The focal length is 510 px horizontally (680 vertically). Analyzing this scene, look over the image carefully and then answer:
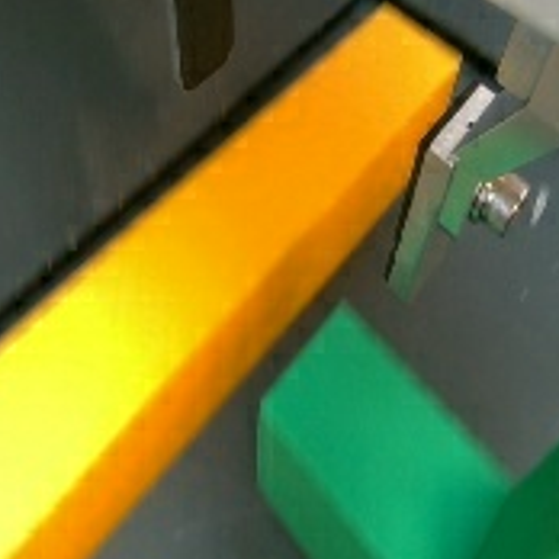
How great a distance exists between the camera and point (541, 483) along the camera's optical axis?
0.088 metres

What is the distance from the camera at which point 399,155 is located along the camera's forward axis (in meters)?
0.187

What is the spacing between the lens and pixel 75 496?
0.392 ft

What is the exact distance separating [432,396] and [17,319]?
14.4cm

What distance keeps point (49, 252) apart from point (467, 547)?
14.7 cm

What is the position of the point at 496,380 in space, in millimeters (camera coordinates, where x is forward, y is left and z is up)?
(175, -74, -26)

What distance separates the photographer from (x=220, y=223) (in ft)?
0.498

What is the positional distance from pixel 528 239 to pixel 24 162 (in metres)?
0.191

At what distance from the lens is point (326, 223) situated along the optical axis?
0.161 m

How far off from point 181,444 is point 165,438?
0.012 meters

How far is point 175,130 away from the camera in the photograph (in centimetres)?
20.0

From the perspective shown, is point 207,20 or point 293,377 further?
point 207,20

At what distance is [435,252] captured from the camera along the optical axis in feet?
0.421

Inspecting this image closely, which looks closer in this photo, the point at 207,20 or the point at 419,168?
the point at 419,168

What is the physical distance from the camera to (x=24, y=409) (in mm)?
124

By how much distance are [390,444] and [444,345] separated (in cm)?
7.3

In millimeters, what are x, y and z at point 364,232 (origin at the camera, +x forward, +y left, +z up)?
(197, -33, 14)

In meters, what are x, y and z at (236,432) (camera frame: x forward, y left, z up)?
(0.162, 0.014, -0.037)

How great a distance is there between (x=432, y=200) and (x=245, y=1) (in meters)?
0.137

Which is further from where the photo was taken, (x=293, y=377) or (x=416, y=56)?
(x=416, y=56)

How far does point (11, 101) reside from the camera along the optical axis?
165 millimetres

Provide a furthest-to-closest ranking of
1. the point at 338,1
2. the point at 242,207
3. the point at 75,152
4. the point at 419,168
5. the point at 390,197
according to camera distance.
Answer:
the point at 338,1 > the point at 390,197 > the point at 75,152 > the point at 242,207 > the point at 419,168

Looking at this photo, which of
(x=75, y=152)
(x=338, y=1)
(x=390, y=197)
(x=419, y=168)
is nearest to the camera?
(x=419, y=168)
